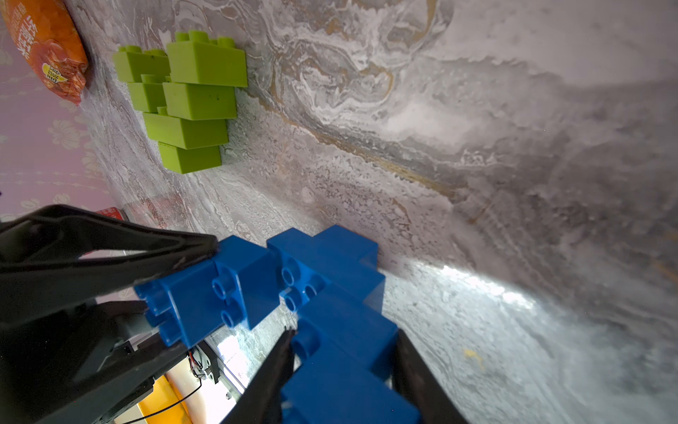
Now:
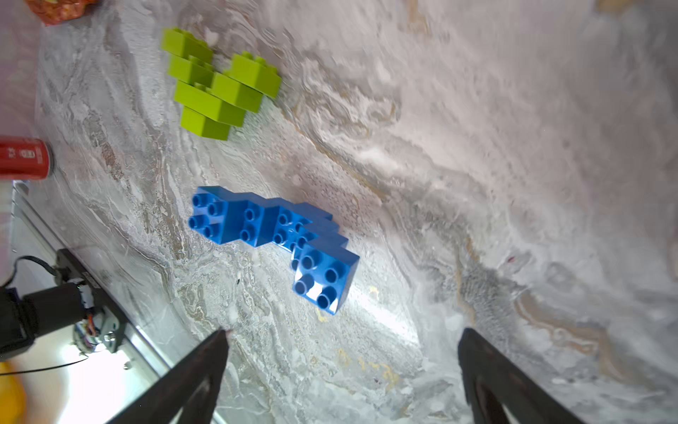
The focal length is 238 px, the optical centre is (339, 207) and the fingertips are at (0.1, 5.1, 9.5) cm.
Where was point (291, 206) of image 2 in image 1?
[306, 243]
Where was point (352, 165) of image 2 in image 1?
[380, 150]
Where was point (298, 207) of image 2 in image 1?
[316, 242]
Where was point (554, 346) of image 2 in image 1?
out of view
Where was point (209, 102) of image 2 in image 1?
[172, 127]
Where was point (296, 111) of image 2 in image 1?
[276, 91]
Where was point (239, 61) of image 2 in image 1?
[172, 52]
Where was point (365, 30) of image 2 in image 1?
out of view
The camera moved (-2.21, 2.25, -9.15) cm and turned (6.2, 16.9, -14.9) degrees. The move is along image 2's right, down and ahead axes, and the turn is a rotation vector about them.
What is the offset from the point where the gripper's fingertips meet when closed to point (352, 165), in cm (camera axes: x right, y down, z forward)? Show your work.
Same point in image 1: (380, 150)
Lens distortion: small
With the camera's turn undone = (380, 150) rotated by (-6.2, -16.9, 14.9) degrees = (319, 180)
Disparity in x = 319 − 352 = -33 px
Pixels from centre = 319 − 339 = -20 px
Depth = (focal length × move right − pixels from centre × move ahead) / disparity = (238 × (-2.21) − (-20) × (-9.15)) / (-33) = (-525.98 − 183) / (-33) = -708.98 / (-33) = 21.5 cm
Right of the camera ≈ 1.2 cm
Down from the camera ≈ -3.5 cm
Offset = (right, down, depth) − fingertips = (1.2, -3.5, 21.5) − (0.1, 5.1, 9.5) = (1.1, -8.6, 12.0) cm
Between the fingers? no
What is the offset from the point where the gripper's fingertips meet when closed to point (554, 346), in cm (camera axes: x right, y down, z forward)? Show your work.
Same point in image 1: out of view, so can't triangulate
Depth by eye ≈ 16.6 cm
Right of the camera ≈ 15.1 cm
Down from the camera ≈ 9.1 cm
Offset = (right, down, depth) − fingertips = (15.1, 9.1, 16.6) − (0.1, 5.1, 9.5) = (15.0, 4.0, 7.1) cm
Between the fingers? no
